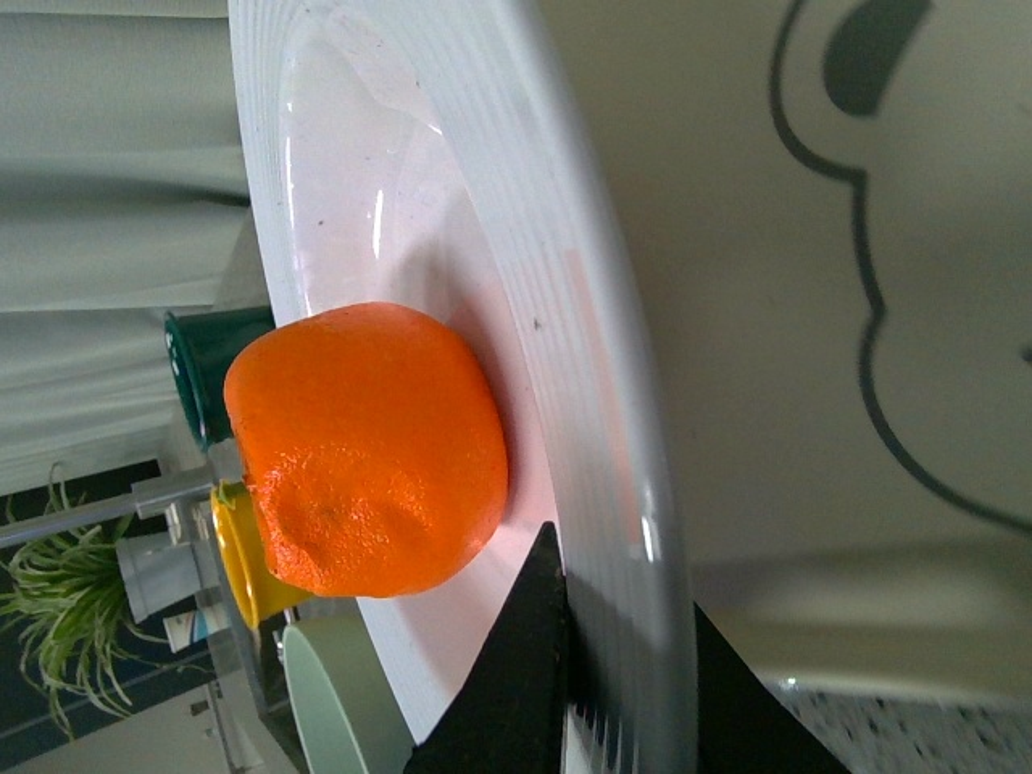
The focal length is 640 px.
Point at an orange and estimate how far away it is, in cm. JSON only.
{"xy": [363, 453], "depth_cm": 12.6}
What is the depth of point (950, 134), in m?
0.09
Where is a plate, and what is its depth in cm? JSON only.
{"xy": [549, 323], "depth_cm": 6.6}
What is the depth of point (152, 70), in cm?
28.2
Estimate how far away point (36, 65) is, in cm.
26.5
